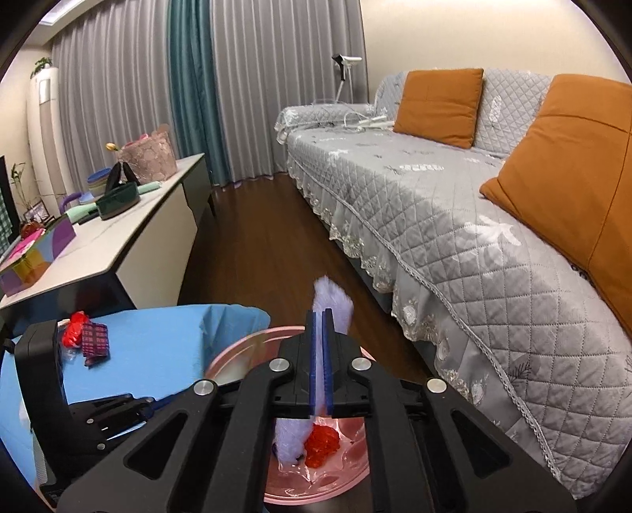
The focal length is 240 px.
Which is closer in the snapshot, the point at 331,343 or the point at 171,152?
the point at 331,343

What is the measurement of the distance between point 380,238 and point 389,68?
1.718 meters

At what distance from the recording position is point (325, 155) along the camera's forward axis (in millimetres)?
804

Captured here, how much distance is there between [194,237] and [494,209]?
91.7cm

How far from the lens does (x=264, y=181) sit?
1.982 m

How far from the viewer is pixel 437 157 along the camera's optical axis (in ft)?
2.063

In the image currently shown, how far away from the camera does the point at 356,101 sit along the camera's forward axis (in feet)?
5.975

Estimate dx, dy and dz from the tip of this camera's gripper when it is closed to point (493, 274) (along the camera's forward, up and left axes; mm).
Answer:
(122, 17, -227)

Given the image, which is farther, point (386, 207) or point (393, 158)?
point (393, 158)

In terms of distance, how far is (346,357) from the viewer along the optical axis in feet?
0.289

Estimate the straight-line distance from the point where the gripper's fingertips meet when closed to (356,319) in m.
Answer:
0.601

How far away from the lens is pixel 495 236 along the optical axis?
256mm

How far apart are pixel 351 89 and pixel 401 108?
2.991 ft

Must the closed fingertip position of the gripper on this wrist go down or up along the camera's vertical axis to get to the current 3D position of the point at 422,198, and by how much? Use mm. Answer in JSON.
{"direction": "up", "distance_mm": 143}

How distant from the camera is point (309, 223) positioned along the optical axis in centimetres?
124.0

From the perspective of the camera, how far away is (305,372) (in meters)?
0.079

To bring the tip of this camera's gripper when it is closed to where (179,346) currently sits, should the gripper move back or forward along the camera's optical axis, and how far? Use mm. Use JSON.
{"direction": "forward", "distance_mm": 154}

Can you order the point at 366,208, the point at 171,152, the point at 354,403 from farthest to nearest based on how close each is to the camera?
1. the point at 171,152
2. the point at 366,208
3. the point at 354,403

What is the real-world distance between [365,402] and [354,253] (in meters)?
0.642

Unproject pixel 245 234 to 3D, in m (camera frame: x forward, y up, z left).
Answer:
(1.216, 0.132, 0.364)

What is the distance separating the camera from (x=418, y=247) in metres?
0.404

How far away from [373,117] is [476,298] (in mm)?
1571

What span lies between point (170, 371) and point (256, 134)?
2045 millimetres

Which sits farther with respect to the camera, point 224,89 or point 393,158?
point 224,89

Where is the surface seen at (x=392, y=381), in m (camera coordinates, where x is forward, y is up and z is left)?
(0.070, -0.040, -0.025)

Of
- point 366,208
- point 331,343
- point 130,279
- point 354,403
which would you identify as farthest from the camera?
point 366,208

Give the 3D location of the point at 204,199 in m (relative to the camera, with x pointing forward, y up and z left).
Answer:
(1.121, 0.305, 0.566)
